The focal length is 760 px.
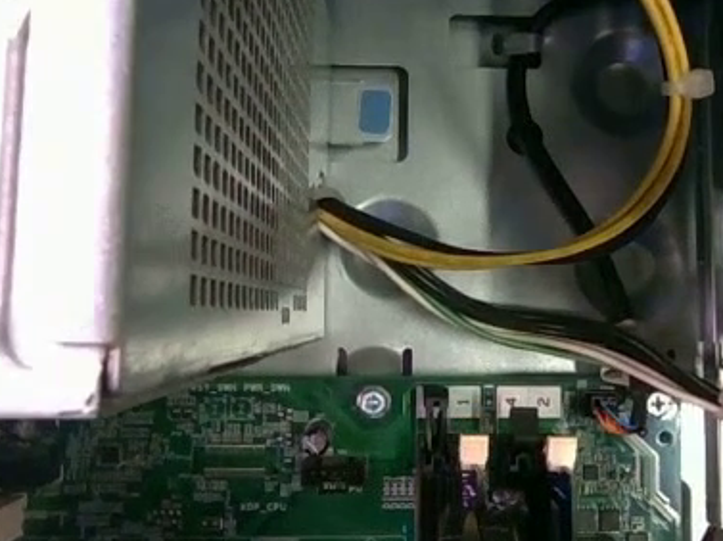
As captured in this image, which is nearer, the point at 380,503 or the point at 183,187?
the point at 183,187

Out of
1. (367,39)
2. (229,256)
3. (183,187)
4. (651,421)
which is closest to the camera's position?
(183,187)

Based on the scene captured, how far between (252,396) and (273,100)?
0.096 m

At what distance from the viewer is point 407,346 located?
204 mm

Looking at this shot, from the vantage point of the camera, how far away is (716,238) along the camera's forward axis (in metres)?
0.197

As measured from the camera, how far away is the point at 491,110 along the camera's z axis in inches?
8.16

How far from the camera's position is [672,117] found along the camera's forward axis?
134 mm

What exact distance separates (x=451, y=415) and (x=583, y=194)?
0.070 meters

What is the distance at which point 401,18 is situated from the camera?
0.691 feet

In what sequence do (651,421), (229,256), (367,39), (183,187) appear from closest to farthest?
(183,187) < (229,256) < (651,421) < (367,39)

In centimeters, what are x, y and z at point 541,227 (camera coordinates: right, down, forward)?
(4.9, -1.2, 20.4)

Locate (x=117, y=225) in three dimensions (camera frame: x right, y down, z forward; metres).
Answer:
(-0.017, -0.003, 0.055)

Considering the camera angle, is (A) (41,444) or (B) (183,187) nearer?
(B) (183,187)

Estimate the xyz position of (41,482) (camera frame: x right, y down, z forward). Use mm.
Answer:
(-79, 52, 197)

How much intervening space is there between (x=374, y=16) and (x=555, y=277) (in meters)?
0.088

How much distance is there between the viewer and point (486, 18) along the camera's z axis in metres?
0.209

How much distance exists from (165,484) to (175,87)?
14.9 cm

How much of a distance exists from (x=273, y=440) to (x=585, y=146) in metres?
0.114

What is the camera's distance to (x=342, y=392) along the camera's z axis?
0.195m

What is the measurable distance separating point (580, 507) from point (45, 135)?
17.0 centimetres

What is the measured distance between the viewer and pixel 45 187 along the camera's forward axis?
0.055 metres

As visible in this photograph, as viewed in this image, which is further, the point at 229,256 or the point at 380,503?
the point at 380,503

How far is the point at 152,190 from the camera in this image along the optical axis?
0.202ft
